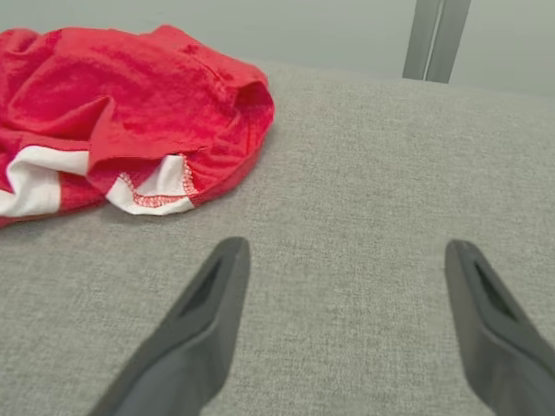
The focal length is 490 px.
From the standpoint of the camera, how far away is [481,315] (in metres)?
0.078

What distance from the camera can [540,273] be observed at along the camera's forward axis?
22.9cm

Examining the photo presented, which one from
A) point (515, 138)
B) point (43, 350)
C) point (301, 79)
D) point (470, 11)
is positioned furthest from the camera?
point (470, 11)

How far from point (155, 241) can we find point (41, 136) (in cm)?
9.1

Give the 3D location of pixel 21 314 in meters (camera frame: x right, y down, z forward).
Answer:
(-0.105, 0.044, 0.210)

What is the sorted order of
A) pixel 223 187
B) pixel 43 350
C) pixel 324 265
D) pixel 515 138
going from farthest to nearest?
pixel 515 138 → pixel 223 187 → pixel 324 265 → pixel 43 350

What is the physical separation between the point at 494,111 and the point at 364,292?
9.53 inches

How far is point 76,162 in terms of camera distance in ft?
0.818

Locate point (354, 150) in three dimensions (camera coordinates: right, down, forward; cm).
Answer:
(5.0, -3.7, 31.1)

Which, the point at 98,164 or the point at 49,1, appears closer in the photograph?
the point at 98,164

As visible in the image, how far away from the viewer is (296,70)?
0.431 meters

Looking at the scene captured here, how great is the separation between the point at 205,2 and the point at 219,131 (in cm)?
50.5

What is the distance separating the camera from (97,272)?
227 millimetres

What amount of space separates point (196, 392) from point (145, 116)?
0.828ft

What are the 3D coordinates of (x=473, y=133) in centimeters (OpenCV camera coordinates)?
(14.2, -5.4, 34.1)

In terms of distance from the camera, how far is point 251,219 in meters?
0.255

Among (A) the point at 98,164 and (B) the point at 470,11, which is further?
(B) the point at 470,11

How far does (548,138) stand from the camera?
0.343 m

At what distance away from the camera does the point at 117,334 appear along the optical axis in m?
0.202

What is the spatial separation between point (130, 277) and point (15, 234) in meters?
0.066

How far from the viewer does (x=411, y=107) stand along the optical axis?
0.375m

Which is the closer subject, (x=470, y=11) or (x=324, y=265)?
(x=324, y=265)

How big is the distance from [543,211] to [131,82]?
0.254m
